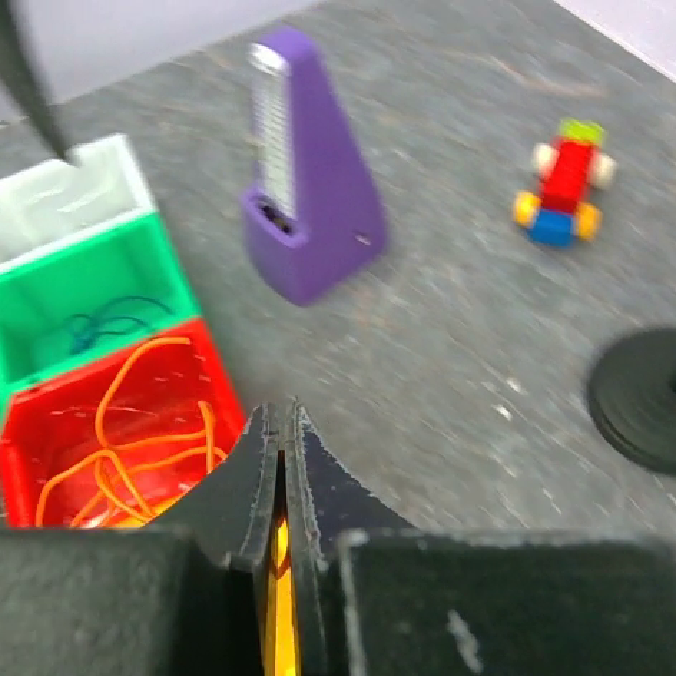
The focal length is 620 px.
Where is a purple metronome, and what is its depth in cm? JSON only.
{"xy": [311, 201], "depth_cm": 46.6}
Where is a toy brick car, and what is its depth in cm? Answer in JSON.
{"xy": [559, 221], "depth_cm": 47.5}
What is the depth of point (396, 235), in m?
0.557
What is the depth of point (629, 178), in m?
0.553
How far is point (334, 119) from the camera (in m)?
0.433
